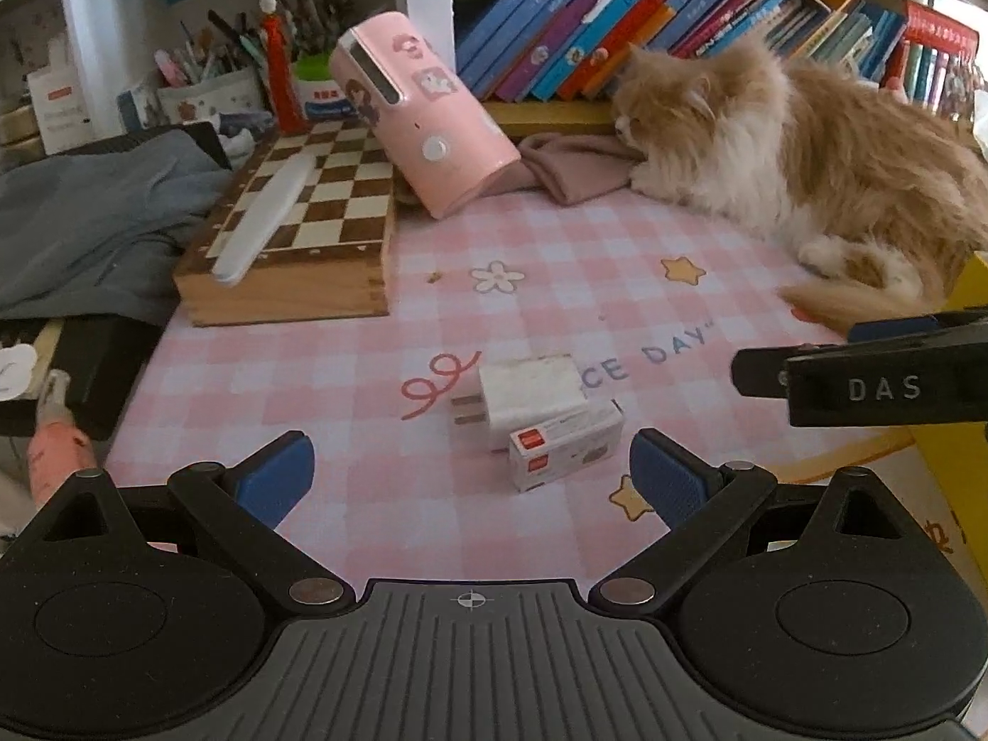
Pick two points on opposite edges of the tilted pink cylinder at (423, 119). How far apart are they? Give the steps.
Physical size ≈ 8.0 cm
Edge pixels: (383, 148), (467, 88)
Apparent size = √((467 - 383)² + (148 - 88)²) = 103 px
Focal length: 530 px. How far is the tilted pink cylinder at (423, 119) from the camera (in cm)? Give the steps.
Distance = focal length · physical size / apparent size = 530 · 8.0 / 103 = 41.2 cm
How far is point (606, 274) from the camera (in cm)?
37.7
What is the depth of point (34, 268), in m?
0.32
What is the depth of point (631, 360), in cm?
31.0
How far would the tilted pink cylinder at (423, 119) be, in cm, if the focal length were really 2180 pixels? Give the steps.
Distance = focal length · physical size / apparent size = 2180 · 8.0 / 103 = 169.3 cm
